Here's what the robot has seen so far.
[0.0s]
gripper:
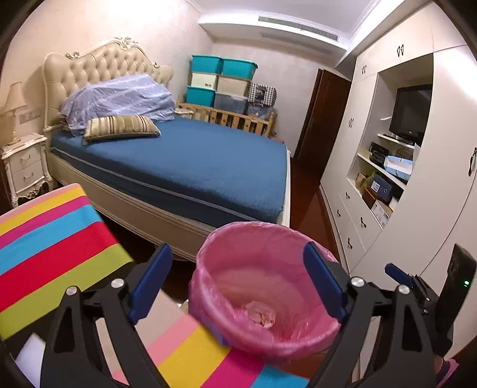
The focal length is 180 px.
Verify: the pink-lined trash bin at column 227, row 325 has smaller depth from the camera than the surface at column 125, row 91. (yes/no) yes
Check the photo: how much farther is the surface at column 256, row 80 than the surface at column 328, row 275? 3.24 m
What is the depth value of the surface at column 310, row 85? 3.06 m
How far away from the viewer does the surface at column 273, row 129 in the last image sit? 3.55 m
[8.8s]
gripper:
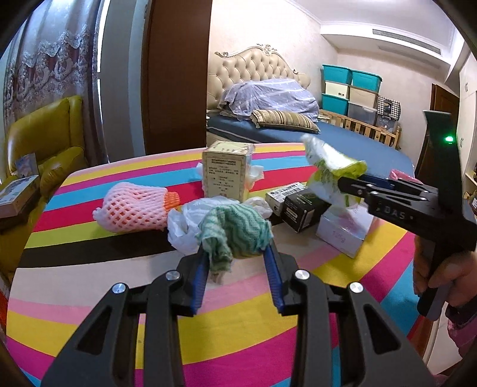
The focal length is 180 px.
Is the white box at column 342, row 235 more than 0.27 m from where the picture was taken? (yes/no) no
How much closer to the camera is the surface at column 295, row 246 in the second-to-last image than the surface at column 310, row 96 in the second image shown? 1.63 m
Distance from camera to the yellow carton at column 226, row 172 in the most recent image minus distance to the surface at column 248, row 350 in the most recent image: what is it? 0.10 m
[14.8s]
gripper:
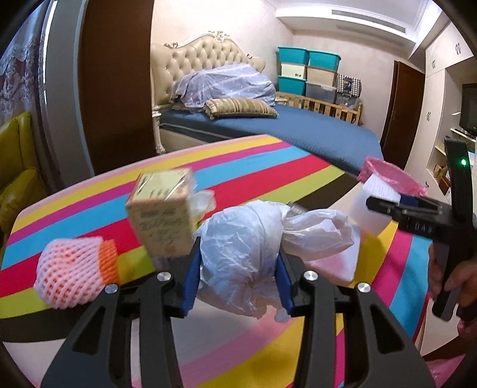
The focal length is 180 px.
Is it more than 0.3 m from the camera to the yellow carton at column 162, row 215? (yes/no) no
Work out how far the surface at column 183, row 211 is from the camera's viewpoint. 0.13 m
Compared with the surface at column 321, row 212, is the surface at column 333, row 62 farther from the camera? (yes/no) yes
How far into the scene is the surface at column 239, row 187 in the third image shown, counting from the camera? 0.32 m
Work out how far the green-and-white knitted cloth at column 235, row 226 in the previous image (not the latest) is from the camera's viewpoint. 0.10 m
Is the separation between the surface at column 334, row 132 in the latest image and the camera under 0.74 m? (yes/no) no
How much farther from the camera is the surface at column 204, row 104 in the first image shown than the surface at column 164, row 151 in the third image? 1.37 m
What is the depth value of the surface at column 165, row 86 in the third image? 1.52 m
